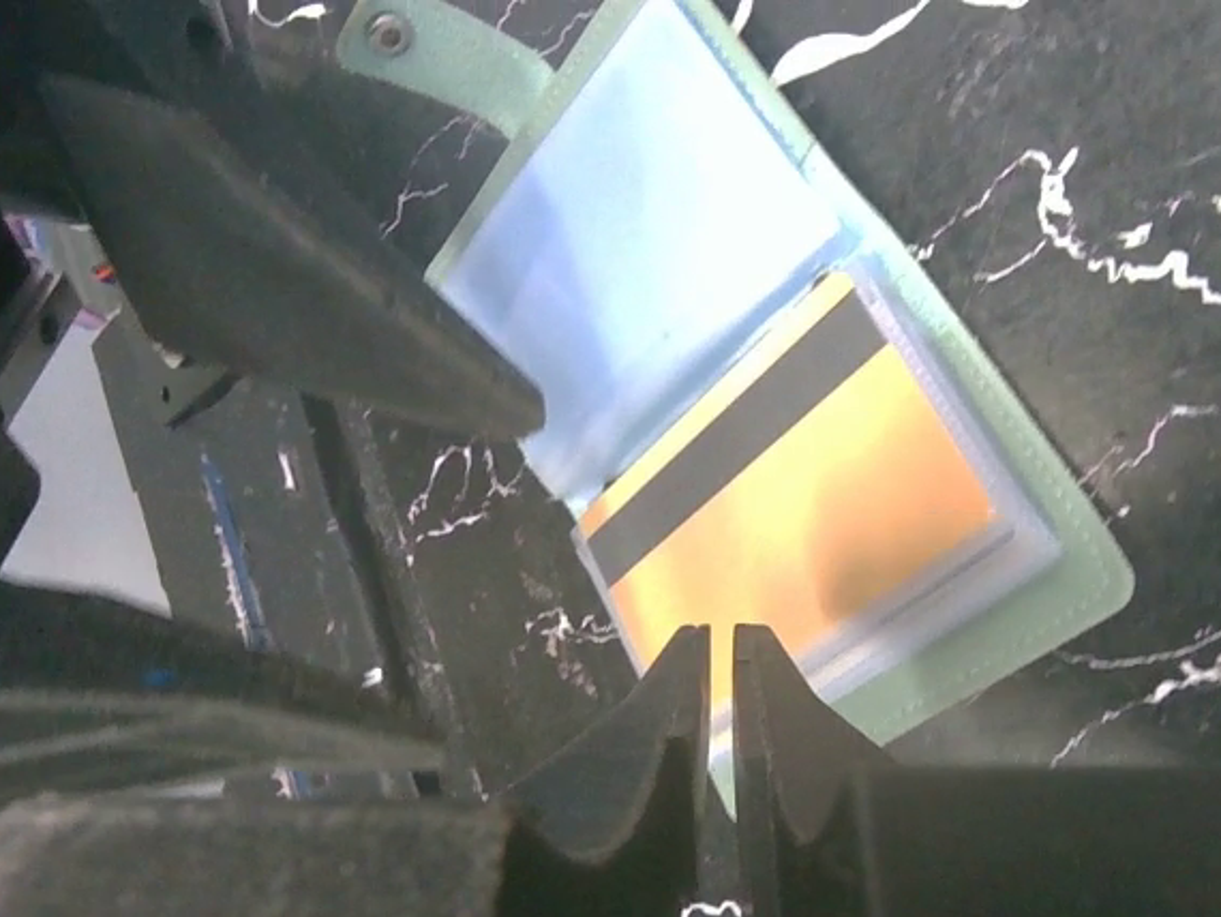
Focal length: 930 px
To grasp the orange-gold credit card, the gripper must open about 5.4 centimetres.
